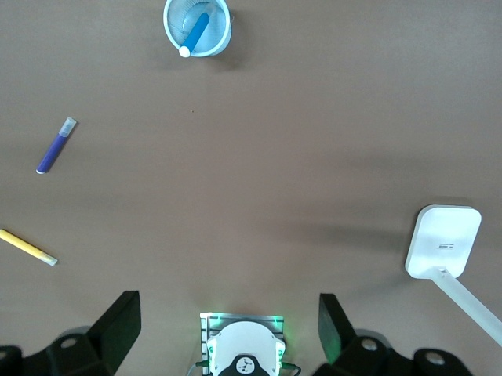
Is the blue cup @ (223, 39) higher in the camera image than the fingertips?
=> Yes
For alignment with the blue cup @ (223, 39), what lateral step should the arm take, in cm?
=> Left 2.7 centimetres
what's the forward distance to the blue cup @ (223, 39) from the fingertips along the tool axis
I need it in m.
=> Roughly 0.282 metres
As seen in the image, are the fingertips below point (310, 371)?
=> No
